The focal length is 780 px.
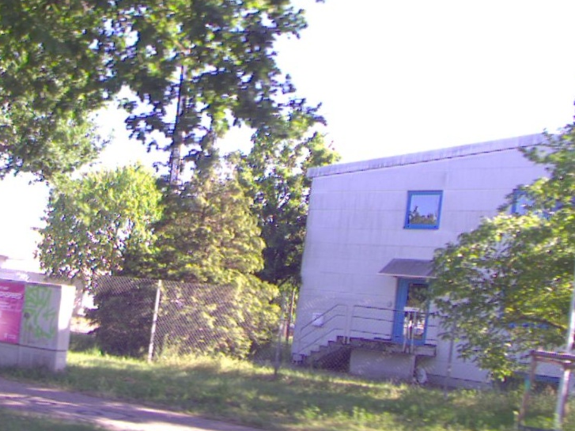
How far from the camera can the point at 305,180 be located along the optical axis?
96.2 feet

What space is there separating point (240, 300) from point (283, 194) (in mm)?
14419

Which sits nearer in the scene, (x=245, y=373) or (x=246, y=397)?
(x=246, y=397)

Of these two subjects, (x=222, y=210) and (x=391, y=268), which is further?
(x=391, y=268)

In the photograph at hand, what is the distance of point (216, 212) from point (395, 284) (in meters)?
9.26

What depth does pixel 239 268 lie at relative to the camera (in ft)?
63.2

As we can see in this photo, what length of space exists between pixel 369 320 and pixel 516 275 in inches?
442

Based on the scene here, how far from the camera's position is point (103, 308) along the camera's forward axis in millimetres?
18047

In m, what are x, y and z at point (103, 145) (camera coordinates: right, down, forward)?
(-4.13, -1.52, 17.42)

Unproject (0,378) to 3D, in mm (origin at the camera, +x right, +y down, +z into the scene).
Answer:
(-4281, 2305, 11015)

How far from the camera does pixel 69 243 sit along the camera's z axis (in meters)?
47.7

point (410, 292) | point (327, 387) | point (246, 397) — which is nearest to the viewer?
point (246, 397)

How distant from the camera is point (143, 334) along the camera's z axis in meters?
17.1

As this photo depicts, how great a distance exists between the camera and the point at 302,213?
33.9 meters

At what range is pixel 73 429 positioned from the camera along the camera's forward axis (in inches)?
279

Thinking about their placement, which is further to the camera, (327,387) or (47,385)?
(327,387)

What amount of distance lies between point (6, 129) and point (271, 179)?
561 inches

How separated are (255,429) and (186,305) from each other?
27.2ft

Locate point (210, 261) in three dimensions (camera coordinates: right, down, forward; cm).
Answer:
(-178, 100, 1792)

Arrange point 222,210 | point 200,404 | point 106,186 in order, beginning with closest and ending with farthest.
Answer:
point 200,404 < point 222,210 < point 106,186

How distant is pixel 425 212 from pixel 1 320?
20.3 meters

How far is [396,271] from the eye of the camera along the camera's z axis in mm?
25893

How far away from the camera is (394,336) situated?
26422 mm
